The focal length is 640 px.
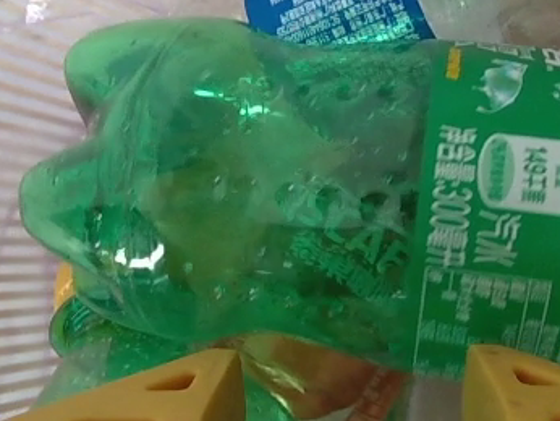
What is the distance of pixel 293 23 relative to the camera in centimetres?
14.1

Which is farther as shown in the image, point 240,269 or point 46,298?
point 46,298

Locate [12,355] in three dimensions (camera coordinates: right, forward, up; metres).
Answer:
(-0.080, 0.205, -0.043)

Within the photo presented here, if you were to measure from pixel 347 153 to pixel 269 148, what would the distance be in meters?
0.01

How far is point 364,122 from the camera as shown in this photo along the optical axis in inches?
3.70

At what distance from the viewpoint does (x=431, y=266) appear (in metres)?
0.09

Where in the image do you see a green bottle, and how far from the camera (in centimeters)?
[318, 199], 9.3 centimeters

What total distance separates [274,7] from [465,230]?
0.260 ft

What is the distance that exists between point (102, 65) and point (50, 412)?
0.192 ft

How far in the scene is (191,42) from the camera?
10.5 cm

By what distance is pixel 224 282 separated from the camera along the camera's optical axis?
0.10 m

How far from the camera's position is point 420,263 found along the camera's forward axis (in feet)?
0.29

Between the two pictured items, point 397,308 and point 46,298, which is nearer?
point 397,308

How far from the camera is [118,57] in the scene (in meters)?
0.11

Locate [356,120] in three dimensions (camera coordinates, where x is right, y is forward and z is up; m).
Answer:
(0.012, 0.095, 0.013)

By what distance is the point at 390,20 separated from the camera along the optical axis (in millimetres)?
128

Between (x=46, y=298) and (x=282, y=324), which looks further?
(x=46, y=298)

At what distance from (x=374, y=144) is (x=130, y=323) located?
0.05 metres
